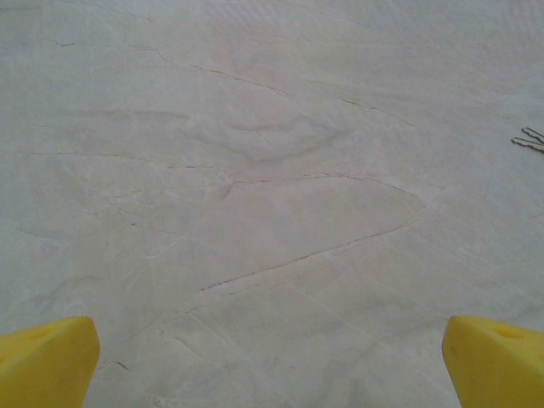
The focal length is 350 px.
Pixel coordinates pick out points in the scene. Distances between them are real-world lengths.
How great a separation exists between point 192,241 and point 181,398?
6.5 centimetres

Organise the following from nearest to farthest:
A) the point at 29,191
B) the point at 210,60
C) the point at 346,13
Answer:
the point at 29,191 → the point at 210,60 → the point at 346,13

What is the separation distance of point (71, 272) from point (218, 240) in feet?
0.214

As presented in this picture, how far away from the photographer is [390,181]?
0.612 feet

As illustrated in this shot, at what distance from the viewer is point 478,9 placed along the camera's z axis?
0.304 meters

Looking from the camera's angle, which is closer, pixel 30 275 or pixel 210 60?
pixel 30 275

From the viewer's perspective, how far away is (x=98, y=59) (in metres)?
0.238

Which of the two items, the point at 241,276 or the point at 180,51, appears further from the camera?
the point at 180,51

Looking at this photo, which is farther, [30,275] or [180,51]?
[180,51]

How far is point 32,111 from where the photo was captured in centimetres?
20.5

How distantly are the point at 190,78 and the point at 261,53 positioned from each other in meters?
0.057

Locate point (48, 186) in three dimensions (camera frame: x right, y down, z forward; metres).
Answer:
(-0.115, -0.009, 0.174)

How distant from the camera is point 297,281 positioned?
0.152 meters

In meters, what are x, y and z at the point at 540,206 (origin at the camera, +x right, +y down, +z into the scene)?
(0.141, 0.001, 0.182)

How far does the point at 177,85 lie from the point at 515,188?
0.690 ft

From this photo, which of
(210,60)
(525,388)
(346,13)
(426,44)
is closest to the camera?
(525,388)

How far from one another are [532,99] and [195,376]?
0.876 ft

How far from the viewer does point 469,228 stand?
0.172 m

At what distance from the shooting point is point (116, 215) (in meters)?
0.166

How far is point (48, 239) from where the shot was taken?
0.516ft

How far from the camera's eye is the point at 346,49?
10.16 inches

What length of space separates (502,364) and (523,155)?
0.176 m

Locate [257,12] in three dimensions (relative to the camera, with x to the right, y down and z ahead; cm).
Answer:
(-1.2, -15.8, 28.4)
